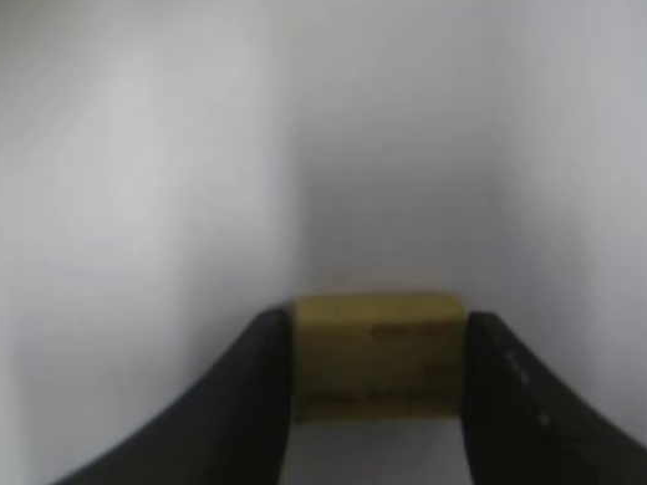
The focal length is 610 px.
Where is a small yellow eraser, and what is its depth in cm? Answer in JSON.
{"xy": [377, 356], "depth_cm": 11.3}
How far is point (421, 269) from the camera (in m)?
0.121
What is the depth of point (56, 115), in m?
0.113
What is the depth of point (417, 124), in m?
0.119
